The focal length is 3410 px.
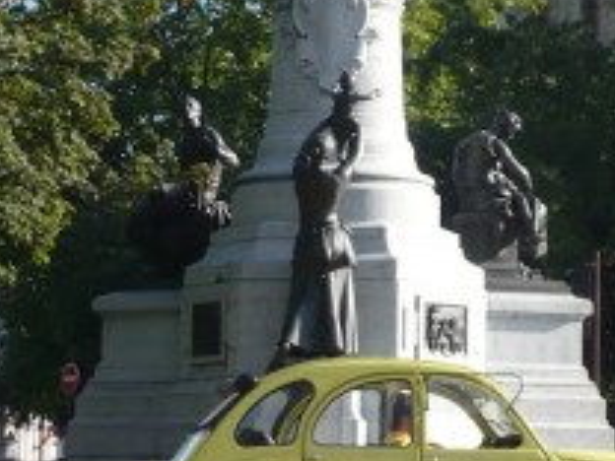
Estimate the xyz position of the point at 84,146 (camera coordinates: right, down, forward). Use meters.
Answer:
(-2.93, -1.11, 45.15)

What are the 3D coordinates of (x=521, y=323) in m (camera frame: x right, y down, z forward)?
(2.39, 1.04, 38.02)

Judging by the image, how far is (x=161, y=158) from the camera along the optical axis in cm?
4882

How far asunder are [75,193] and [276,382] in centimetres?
2566

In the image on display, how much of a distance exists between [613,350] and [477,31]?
22.5 ft

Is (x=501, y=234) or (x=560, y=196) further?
(x=560, y=196)

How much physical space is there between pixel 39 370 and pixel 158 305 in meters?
37.1

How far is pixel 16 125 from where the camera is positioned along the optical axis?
43.9 meters

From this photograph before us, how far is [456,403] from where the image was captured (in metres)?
22.6

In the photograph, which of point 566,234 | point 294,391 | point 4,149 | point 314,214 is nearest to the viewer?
point 294,391

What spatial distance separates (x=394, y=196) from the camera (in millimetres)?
36803

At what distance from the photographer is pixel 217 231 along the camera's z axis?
37904 millimetres

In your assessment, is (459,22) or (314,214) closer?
(314,214)

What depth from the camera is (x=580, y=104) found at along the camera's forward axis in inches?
2488

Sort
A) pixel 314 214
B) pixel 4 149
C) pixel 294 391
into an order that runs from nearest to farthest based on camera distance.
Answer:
pixel 294 391 → pixel 314 214 → pixel 4 149

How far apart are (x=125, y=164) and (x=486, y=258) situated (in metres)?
12.2

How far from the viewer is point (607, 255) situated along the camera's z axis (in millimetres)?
62177

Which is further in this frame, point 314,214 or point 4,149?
point 4,149

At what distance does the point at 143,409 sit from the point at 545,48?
29.4 meters

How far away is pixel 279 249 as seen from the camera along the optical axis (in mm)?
35977

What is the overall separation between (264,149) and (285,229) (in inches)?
54.6

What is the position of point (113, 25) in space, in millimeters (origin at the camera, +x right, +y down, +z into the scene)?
(-2549, -2711, 45221)

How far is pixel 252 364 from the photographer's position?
35490 millimetres
